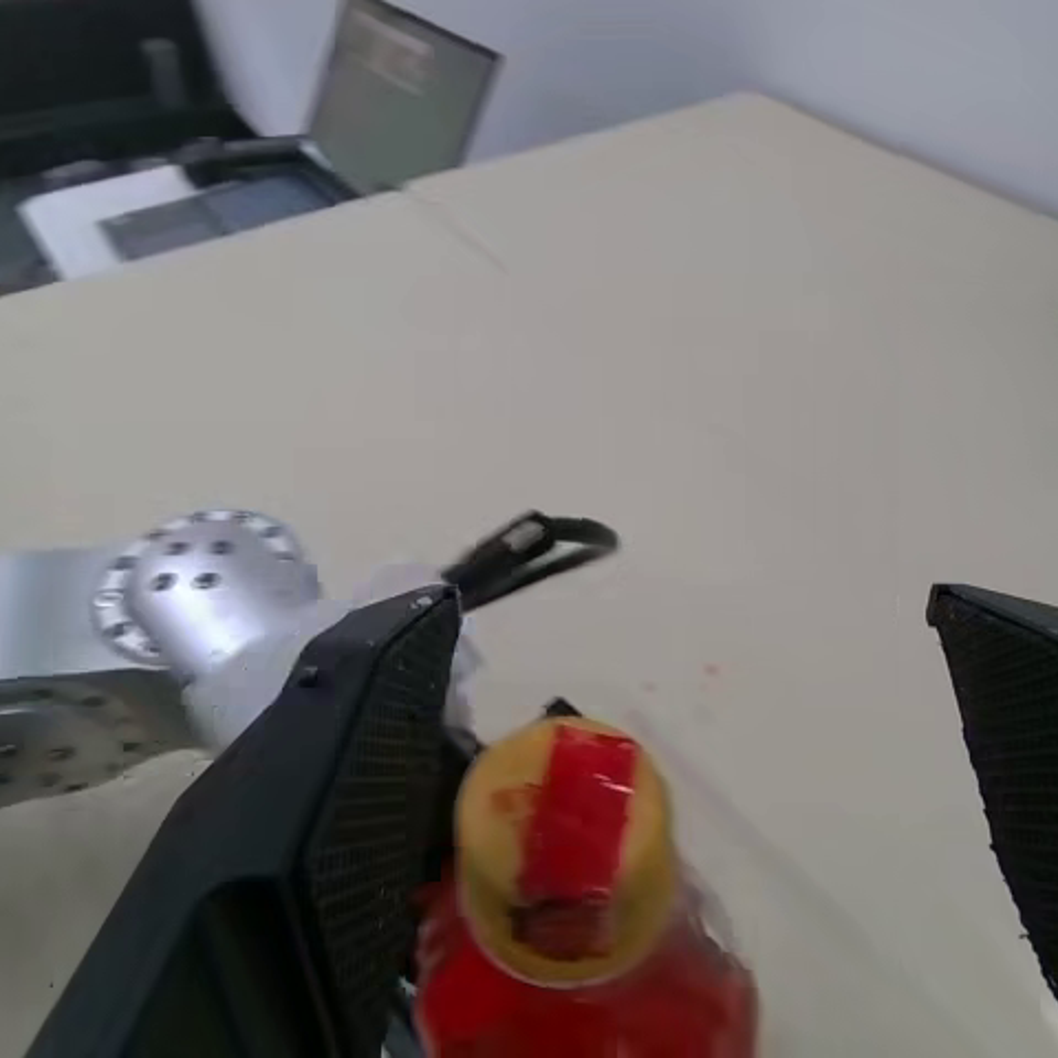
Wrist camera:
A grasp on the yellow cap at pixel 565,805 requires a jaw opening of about 2.9 cm.
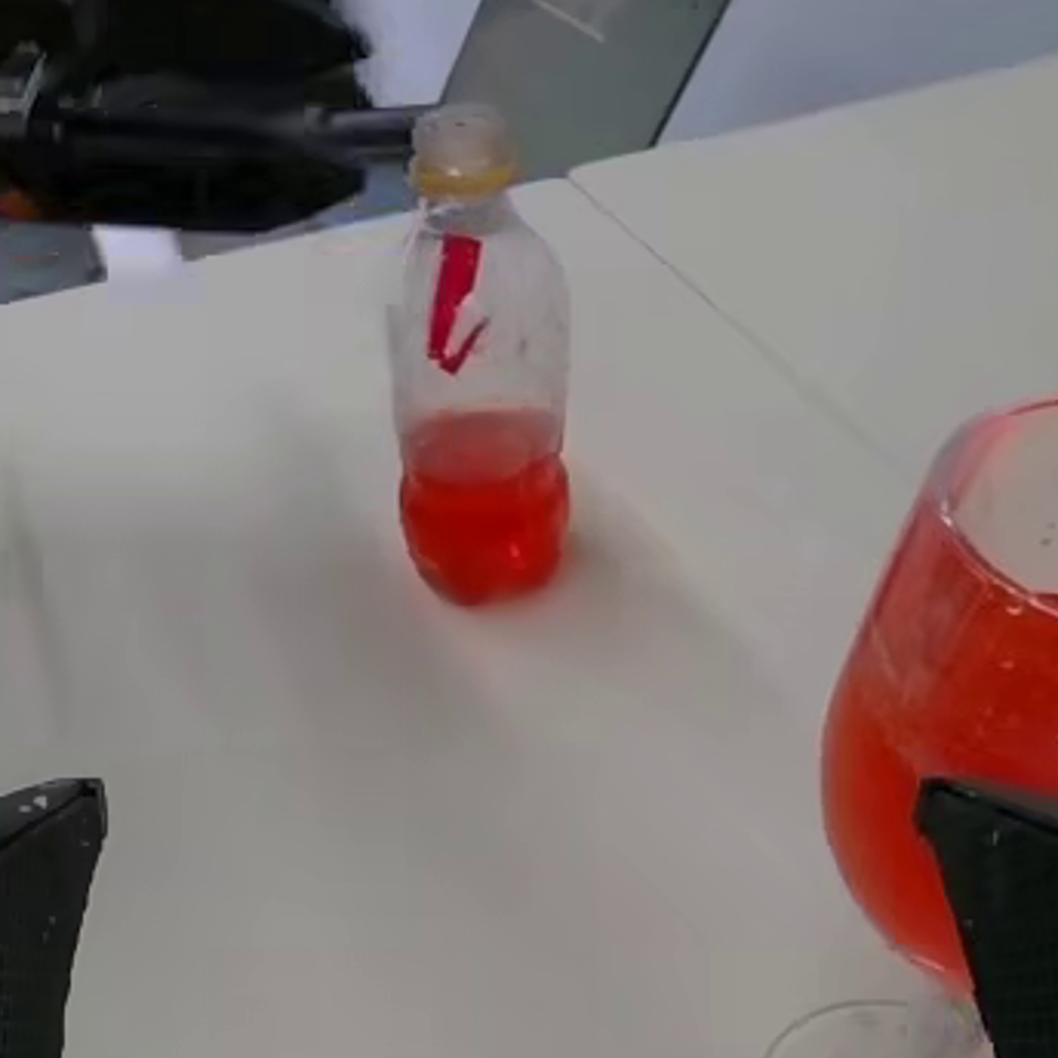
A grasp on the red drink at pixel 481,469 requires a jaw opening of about 5.7 cm.
